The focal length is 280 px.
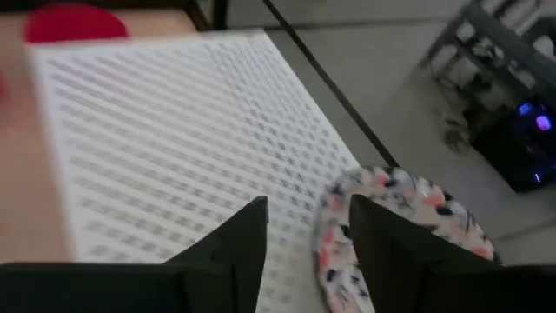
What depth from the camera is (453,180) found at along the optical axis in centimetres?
168.2

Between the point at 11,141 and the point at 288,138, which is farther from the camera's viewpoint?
the point at 11,141

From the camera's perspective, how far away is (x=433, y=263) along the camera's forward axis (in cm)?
5.9

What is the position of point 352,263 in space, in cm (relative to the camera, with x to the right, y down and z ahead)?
(5.0, 7.2, 19.4)

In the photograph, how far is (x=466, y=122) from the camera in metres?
2.094

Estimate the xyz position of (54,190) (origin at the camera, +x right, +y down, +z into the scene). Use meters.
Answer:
(-0.240, 0.034, 0.297)

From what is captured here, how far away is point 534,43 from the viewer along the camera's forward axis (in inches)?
74.80

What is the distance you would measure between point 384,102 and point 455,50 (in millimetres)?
1285

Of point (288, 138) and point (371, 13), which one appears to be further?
point (371, 13)

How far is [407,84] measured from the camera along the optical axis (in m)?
2.165

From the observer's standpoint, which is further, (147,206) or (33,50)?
(33,50)

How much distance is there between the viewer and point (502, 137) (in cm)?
176.9

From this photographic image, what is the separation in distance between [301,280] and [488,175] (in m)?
2.094

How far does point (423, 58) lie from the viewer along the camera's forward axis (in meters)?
2.425

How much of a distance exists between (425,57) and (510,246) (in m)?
1.609

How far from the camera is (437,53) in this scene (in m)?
2.341

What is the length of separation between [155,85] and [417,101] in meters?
2.187
